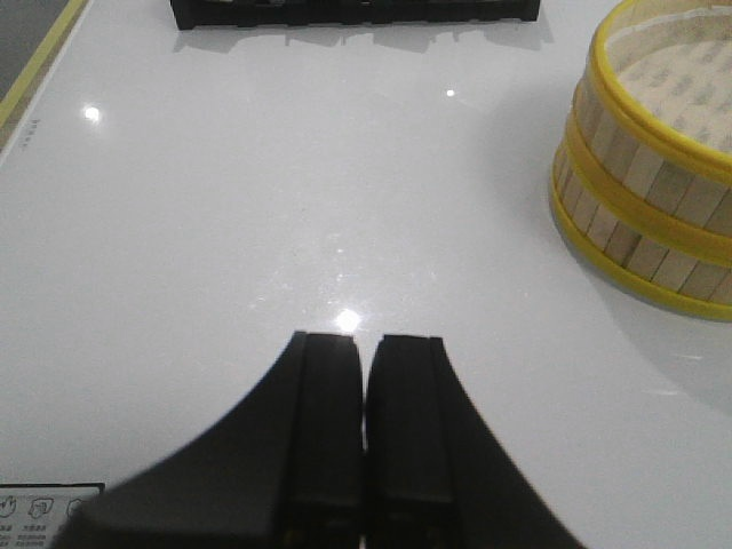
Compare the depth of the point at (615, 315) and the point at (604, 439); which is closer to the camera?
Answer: the point at (604, 439)
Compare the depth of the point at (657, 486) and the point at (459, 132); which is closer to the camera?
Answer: the point at (657, 486)
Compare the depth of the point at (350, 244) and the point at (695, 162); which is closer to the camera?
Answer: the point at (695, 162)
